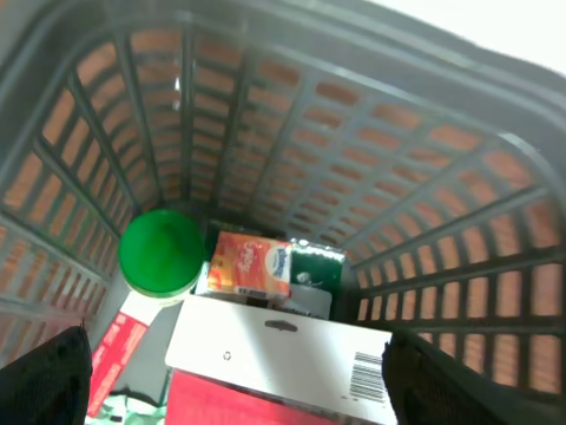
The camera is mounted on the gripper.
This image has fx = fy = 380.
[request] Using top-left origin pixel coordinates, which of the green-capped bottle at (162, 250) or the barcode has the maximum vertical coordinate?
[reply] the barcode
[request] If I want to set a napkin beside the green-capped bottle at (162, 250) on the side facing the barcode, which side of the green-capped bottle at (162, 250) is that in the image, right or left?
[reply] right
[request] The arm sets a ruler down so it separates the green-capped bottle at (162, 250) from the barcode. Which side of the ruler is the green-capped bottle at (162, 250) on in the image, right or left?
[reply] left
